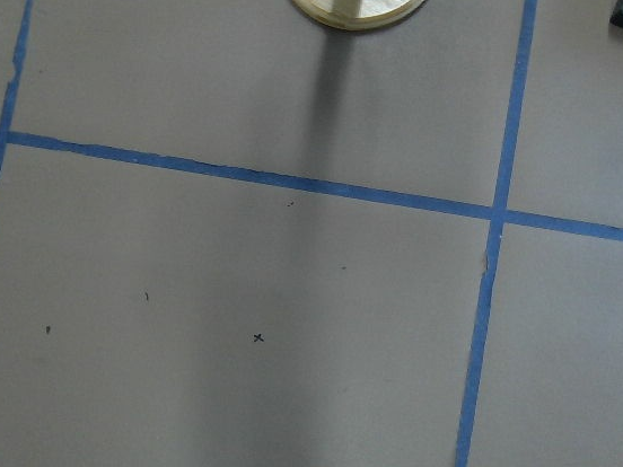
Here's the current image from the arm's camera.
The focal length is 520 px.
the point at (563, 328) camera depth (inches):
15.5
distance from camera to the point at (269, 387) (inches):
15.7
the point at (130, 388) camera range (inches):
15.9
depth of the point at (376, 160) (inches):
16.0
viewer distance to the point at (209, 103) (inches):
16.4
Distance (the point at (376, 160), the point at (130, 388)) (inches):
10.2
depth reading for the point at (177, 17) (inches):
16.7
